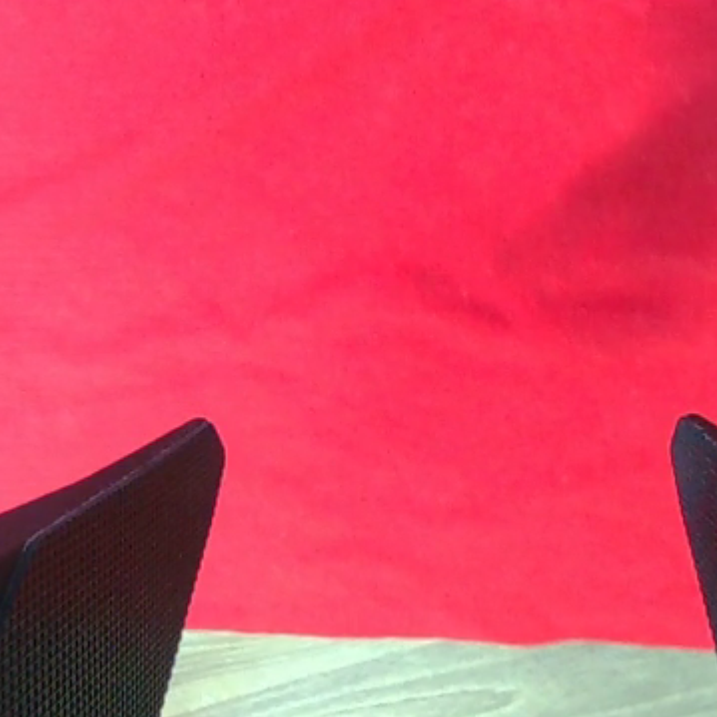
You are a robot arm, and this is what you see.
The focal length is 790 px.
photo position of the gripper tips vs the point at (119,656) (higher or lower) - Higher
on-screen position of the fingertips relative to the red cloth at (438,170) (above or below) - Below
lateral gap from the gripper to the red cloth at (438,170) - Left: 0.3 cm
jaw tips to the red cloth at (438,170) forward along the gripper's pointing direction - 9.1 cm
